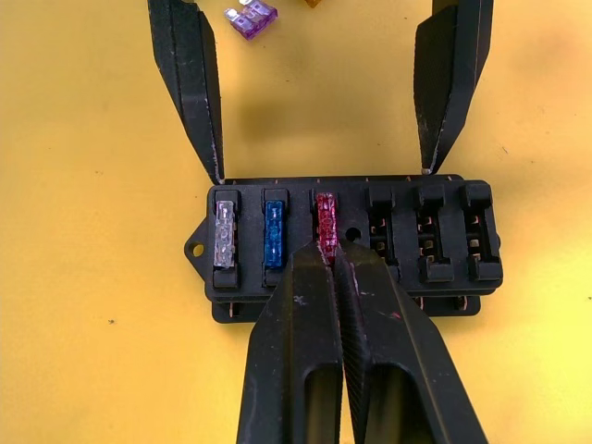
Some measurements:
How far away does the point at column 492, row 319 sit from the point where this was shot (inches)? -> approx. 5.1 inches
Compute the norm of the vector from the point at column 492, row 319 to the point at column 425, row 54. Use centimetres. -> approx. 9.7 centimetres
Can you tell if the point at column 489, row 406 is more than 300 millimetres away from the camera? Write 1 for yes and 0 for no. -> 0
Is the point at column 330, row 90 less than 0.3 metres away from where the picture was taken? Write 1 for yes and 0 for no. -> 1
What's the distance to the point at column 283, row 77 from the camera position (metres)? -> approx. 0.153 metres
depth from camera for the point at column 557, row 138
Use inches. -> approx. 5.8 inches
